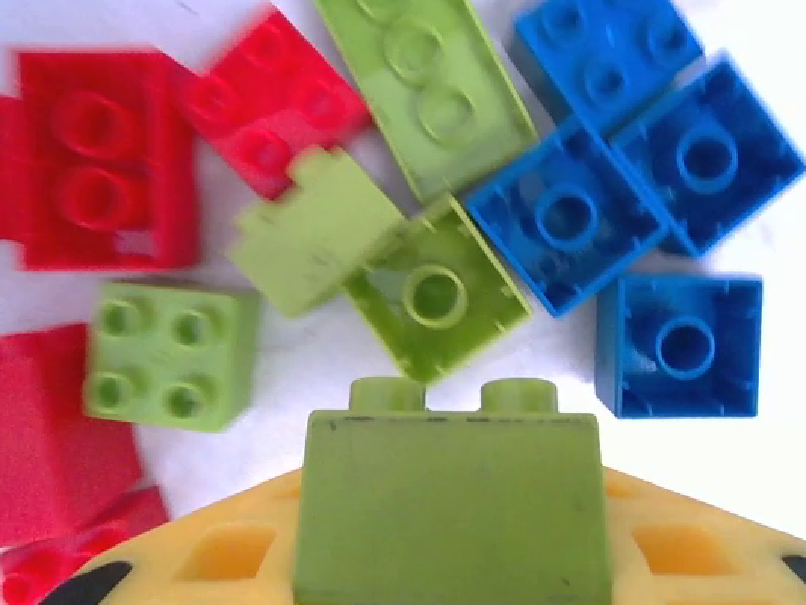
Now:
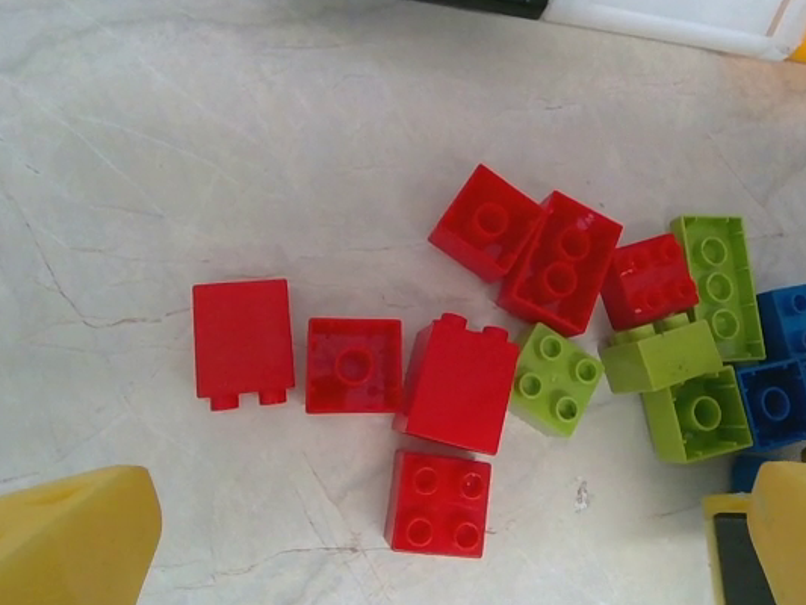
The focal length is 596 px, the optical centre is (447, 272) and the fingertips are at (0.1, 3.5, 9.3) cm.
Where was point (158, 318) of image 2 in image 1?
out of view
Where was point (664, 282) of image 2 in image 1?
[271, 107]
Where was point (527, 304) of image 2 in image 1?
[52, 269]
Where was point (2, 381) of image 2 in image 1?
out of view
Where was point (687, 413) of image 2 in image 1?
[397, 313]
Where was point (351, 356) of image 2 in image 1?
out of view
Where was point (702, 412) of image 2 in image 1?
[428, 297]
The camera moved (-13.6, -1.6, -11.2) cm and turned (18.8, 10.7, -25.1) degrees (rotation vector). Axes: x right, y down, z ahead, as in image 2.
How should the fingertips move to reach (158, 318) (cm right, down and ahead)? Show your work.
Match in image 1: out of view, so can't triangulate
Depth by eye ≈ 21.0 cm
Right of the camera = (x - centre x) · depth / focal length = (158 - 447) · 21.0 / 596 = -10.2 cm
Down from the camera = (y - centre y) · depth / focal length = (318 - 272) · 21.0 / 596 = 1.6 cm
Offset = (right, down, depth) - fingertips = (-10.2, 1.6, 21.0) - (0.1, 3.5, 9.3) = (-10.3, -1.9, 11.7) cm
Would closing now pinch that exact spot? no
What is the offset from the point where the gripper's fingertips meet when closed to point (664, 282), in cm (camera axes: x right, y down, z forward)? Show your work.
Match in image 1: (271, 107)
Lens distortion: small
With the camera's turn undone = (271, 107) rotated by (-18.8, -10.7, 25.1) degrees = (206, 214)
Disparity in x = 206 - 664 = -458 px
Pixels from centre = 206 - 447 = -241 px
Depth = (focal length · move right - pixels from centre · move ahead) / disparity = (596 · (-13.6) - (-241) · (-11.2)) / (-458) = (-8105.6 - 2699.2) / (-458) = -10804.8 / (-458) = 23.6 cm
Right of the camera = (x - centre x) · depth / focal length = (664 - 447) · 23.6 / 596 = 8.6 cm
Down from the camera = (y - centre y) · depth / focal length = (282 - 272) · 23.6 / 596 = 0.4 cm
Offset = (right, down, depth) - fingertips = (8.6, 0.4, 23.6) - (0.1, 3.5, 9.3) = (8.5, -3.1, 14.3) cm
Would closing now pinch that exact spot? no
